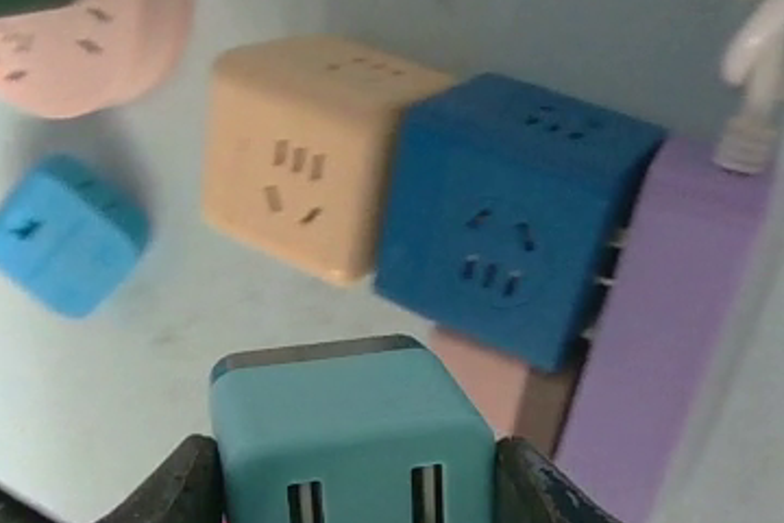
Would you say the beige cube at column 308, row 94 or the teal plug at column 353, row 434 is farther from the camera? beige cube
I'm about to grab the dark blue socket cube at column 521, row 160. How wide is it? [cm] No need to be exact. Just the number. 6
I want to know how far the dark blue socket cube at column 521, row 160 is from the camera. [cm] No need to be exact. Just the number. 24
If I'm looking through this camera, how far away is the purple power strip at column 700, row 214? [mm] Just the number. 231
